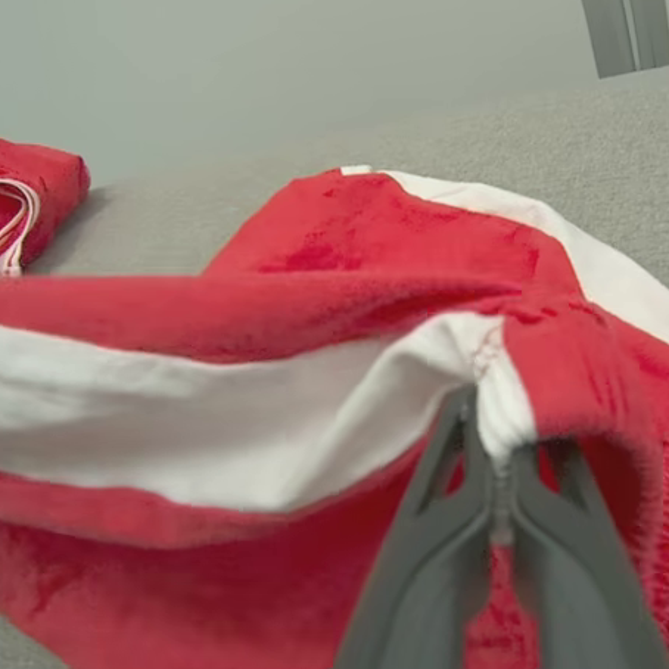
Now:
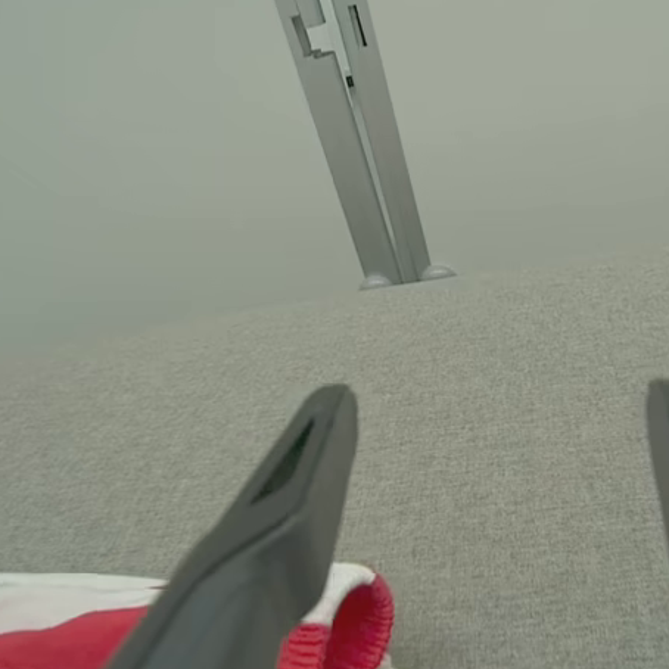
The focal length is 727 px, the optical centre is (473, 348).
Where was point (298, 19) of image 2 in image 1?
out of view
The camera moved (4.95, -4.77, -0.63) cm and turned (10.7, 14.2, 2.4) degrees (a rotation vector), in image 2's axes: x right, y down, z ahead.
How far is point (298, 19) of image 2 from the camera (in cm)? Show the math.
In image 1: out of view, so can't triangulate
Depth by eye ~ 64.9 cm
